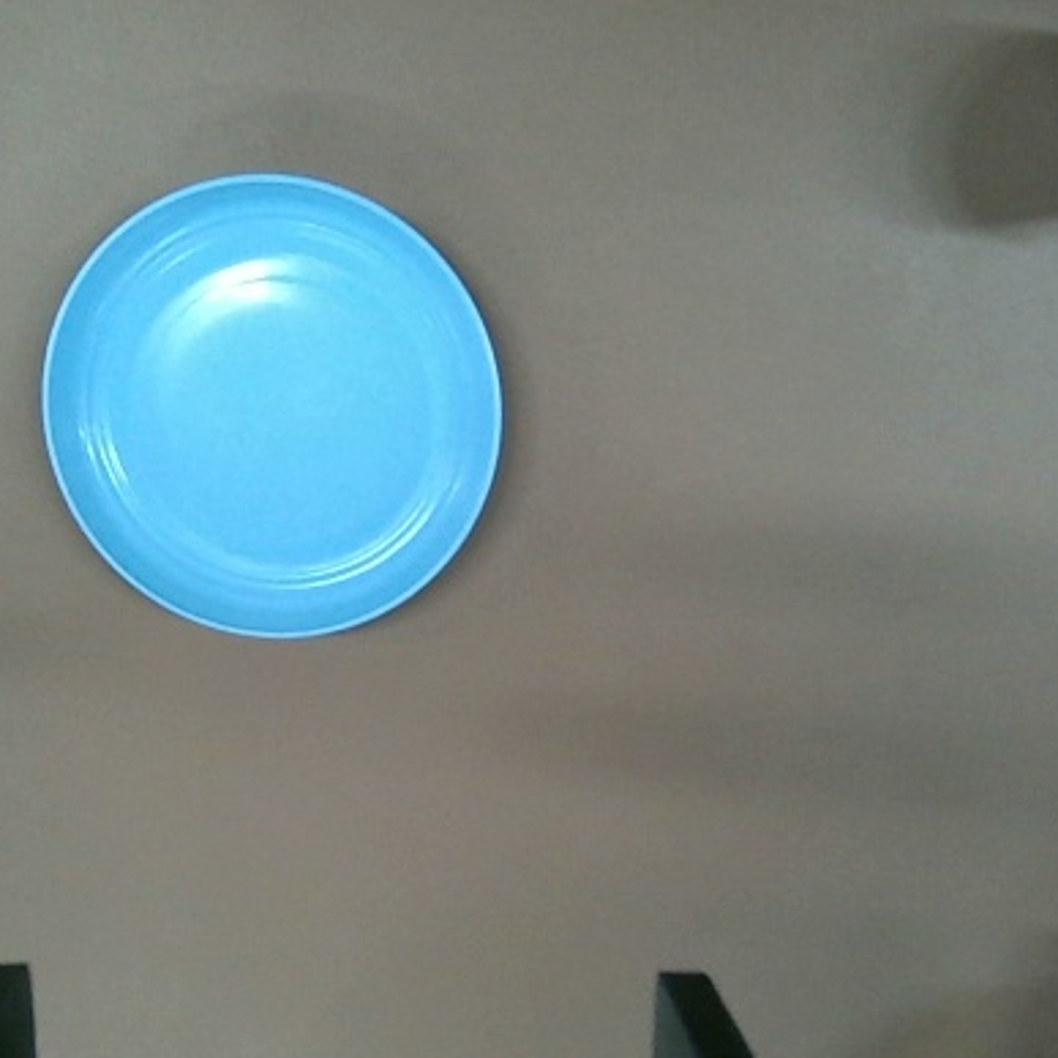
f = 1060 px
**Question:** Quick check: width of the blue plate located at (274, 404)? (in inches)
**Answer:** about 7.9 inches

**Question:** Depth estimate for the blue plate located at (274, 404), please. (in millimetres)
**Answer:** about 468 millimetres

